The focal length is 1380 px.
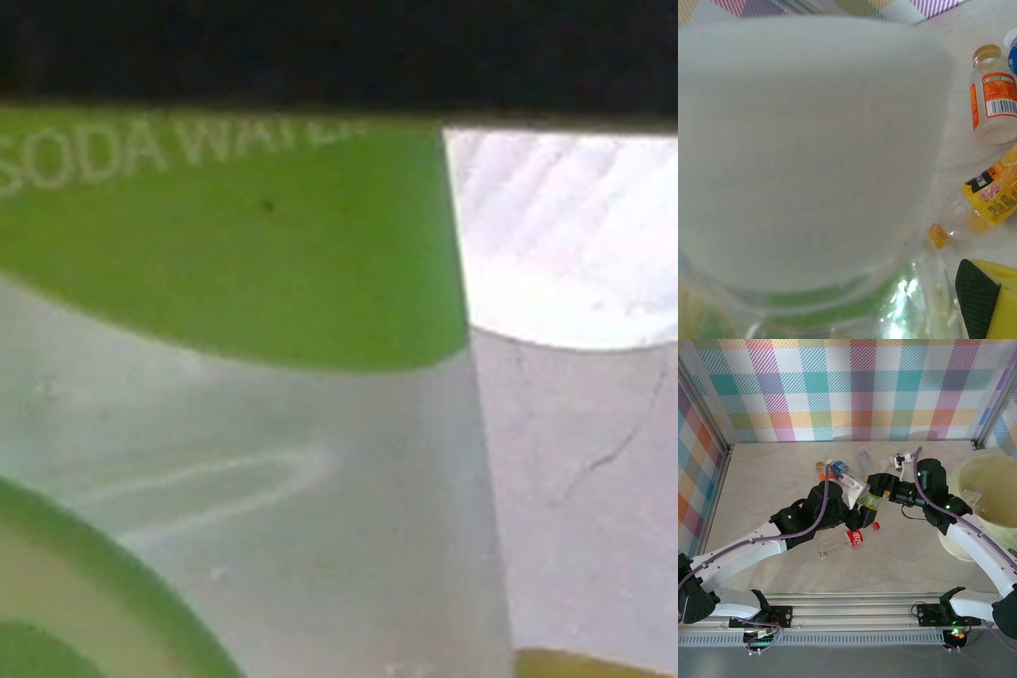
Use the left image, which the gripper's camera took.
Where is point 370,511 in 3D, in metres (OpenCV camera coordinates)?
(0.001, 0.008, 0.064)

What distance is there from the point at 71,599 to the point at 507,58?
1.31 inches

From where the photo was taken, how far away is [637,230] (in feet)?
1.384

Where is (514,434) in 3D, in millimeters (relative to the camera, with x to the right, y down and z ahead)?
(54, 29, 460)

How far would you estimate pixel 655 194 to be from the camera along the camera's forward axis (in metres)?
0.407

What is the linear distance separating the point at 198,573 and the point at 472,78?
3.3 centimetres

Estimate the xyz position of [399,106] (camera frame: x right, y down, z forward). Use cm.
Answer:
(0.1, -0.5, 3.3)

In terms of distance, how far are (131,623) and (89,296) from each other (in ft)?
0.045

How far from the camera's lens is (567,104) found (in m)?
0.033

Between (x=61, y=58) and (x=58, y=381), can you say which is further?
(x=58, y=381)

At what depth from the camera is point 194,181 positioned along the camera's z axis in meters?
0.058

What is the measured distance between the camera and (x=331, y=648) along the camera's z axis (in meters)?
0.063

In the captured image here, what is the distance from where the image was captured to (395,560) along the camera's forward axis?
0.065 m

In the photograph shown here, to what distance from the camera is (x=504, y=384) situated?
469 millimetres

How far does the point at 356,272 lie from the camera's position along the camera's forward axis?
0.063m

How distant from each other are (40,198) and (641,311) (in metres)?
0.426

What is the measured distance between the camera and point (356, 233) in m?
0.063

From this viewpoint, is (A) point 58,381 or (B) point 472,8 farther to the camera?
(A) point 58,381
